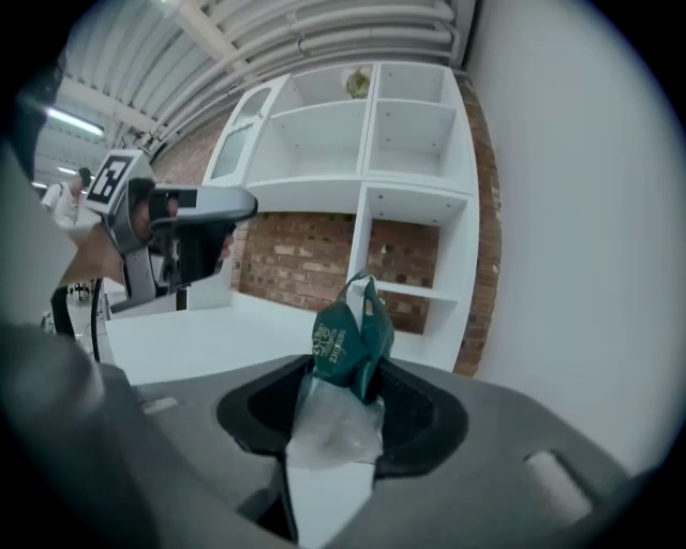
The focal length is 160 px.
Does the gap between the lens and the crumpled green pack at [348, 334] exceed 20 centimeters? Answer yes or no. No
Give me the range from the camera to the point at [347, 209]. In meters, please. It's roughly 0.62 meters from the lens.
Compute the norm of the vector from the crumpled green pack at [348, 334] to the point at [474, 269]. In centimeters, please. Looks like 39 centimeters.
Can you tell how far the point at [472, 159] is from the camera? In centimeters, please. The depth is 32 centimeters.
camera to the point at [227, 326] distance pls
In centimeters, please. 57 centimeters from the camera.
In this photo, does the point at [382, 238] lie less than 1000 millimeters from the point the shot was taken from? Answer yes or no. Yes
